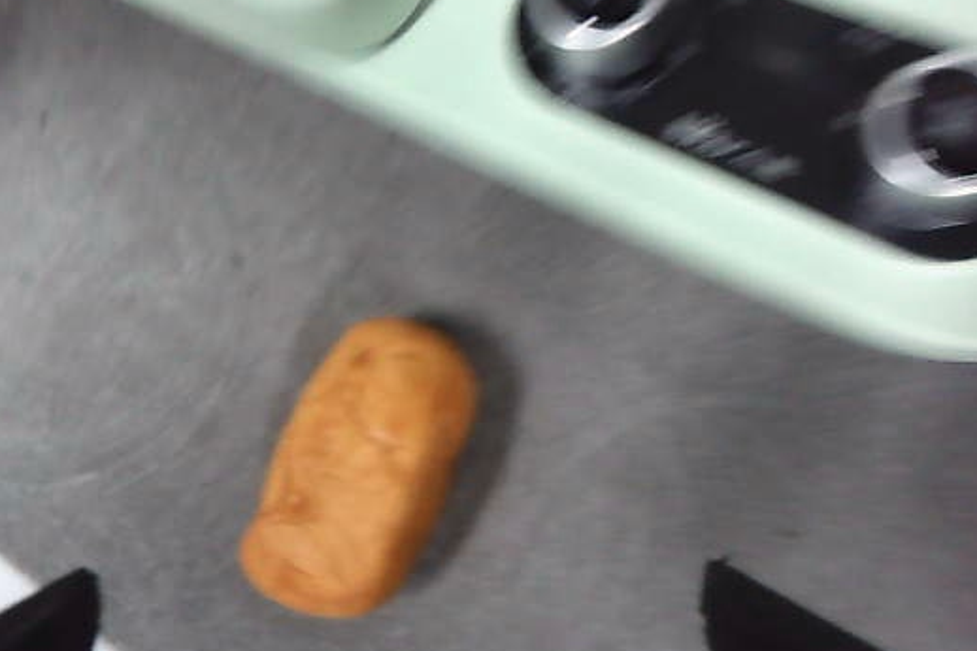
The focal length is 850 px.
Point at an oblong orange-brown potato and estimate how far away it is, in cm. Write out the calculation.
Position in the image: (374, 434)
Endpoints: (309, 613), (415, 324)
Size in the image = √((415 - 309)² + (613 - 324)²) = 308 px
Physical size ≈ 8.9 cm
Depth = focal length × physical size / size in the image = 850 × 8.9 / 308 = 24.6 cm
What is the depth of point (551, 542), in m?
0.26
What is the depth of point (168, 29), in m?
0.33
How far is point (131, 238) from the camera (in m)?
0.32
